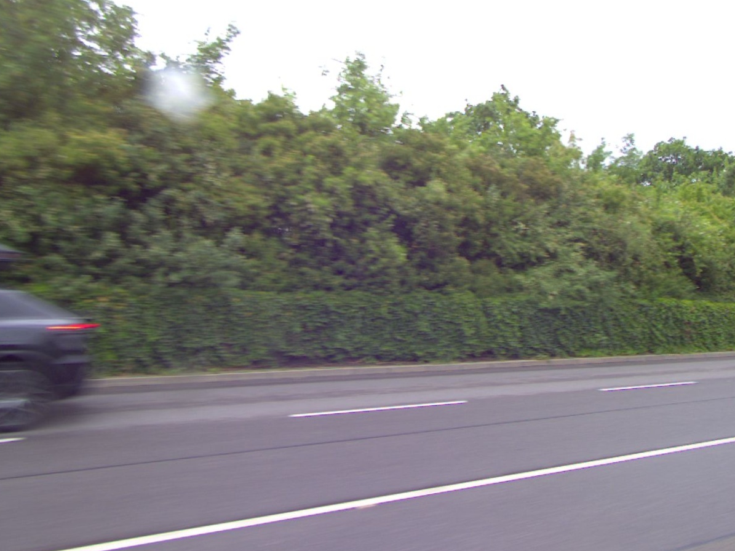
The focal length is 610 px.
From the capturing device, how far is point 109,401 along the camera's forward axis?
6.87 m

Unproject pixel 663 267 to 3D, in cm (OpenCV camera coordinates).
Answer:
(952, -24, 1959)

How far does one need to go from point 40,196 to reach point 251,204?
12.9ft

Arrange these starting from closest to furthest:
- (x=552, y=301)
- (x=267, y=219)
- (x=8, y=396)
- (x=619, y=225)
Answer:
(x=8, y=396)
(x=267, y=219)
(x=552, y=301)
(x=619, y=225)

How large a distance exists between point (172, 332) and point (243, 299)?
1.48 metres

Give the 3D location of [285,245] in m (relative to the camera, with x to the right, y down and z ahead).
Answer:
(-1.68, -0.59, 12.46)

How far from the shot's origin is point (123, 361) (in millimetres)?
7094

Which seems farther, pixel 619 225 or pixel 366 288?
pixel 619 225

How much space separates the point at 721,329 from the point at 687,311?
196 centimetres

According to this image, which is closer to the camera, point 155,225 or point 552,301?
point 155,225

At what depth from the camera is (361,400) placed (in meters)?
8.63

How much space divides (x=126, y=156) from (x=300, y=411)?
20.3ft

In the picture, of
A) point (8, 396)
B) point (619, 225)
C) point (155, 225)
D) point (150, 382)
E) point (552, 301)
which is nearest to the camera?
point (8, 396)

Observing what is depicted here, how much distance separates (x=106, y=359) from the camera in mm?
6923

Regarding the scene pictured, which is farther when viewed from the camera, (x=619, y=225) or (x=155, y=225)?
(x=619, y=225)

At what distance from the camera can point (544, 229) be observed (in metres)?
17.1

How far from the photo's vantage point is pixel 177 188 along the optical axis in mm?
11821

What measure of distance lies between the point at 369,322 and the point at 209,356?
3.53m

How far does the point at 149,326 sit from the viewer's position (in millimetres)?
7467

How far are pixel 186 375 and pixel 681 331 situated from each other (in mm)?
14926

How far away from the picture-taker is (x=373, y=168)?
43.9 feet

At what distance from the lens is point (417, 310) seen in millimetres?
13531

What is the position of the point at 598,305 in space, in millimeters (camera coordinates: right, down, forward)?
(6374, 798, 16787)
